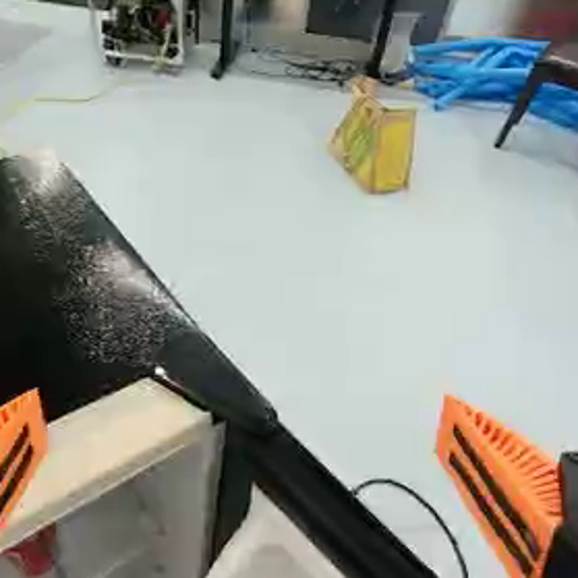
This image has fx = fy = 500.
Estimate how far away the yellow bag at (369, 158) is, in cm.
195.8
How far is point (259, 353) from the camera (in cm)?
143.2
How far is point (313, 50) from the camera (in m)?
3.133
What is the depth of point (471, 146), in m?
2.531
